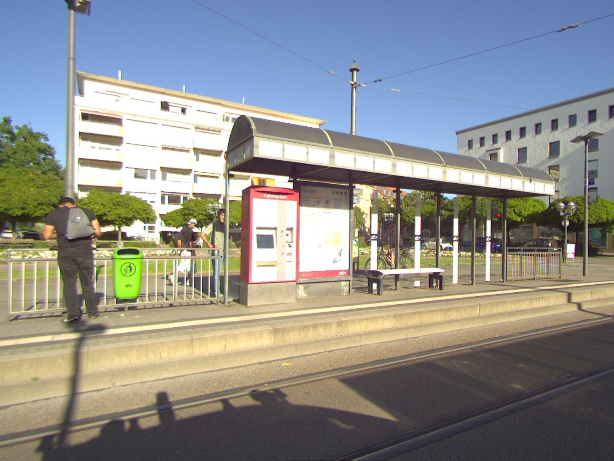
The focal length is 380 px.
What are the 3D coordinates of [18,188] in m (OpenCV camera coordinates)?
(-20.32, -2.85, 27.62)

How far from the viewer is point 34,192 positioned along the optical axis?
27.6 metres

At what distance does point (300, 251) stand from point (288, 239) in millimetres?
689

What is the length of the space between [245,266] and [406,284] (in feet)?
14.9

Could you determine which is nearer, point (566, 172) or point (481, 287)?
point (481, 287)

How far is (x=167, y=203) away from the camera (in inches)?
1844

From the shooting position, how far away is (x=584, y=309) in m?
7.73

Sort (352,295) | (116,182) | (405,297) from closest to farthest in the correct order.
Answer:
(405,297) → (352,295) → (116,182)

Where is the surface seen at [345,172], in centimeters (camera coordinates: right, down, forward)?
(81, -115, 780)

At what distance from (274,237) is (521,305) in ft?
16.4

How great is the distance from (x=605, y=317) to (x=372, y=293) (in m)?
4.43

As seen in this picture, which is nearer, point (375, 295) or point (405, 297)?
point (405, 297)

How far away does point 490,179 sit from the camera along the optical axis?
7985mm

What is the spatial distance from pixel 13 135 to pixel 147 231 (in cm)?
4207

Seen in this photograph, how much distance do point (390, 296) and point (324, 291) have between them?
1303mm

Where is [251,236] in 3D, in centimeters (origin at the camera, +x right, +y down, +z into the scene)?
(-91, 9, 627)

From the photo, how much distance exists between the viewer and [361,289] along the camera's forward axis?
812 cm

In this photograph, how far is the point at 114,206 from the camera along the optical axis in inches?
1195

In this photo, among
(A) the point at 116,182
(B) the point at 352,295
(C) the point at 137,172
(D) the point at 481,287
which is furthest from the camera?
(C) the point at 137,172

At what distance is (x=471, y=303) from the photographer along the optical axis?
6623 millimetres

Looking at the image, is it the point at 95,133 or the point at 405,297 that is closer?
the point at 405,297

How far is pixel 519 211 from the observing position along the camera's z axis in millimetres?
39328

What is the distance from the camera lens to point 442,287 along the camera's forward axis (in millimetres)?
8276
